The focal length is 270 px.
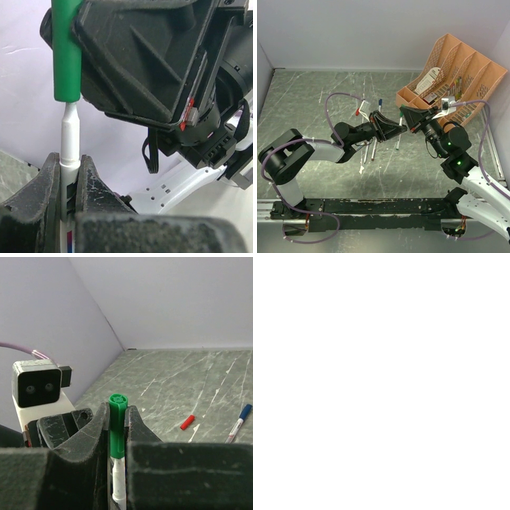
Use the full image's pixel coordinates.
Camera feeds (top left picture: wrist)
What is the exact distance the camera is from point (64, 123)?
0.111 metres

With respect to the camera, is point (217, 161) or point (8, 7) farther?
point (8, 7)

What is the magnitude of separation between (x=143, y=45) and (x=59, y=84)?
1.93 inches

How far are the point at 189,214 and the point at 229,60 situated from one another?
40.00 inches

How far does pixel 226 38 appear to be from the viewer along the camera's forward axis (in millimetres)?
181

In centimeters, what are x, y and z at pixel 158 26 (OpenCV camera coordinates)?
(1.6, -5.2, 14.5)

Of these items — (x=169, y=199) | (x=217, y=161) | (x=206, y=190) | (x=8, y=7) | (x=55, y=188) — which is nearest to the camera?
(x=55, y=188)

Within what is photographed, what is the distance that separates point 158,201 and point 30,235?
41.8 centimetres

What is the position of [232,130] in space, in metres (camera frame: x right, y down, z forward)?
(0.110, 0.005, 0.304)

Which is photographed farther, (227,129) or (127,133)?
(127,133)

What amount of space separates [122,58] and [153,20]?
0.106ft

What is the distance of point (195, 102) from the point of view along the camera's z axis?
167 millimetres

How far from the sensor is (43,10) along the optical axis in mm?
538

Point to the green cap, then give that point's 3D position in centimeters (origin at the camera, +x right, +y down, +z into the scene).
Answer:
(66,48), at (-2.3, -3.0, 10.0)

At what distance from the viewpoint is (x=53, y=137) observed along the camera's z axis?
0.661 meters

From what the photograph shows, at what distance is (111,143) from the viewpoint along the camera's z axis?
70.8 centimetres

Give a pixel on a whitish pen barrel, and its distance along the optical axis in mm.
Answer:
[70, 141], 113 mm

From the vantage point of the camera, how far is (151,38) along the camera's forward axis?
14.1 cm

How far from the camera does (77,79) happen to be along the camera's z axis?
0.106 m
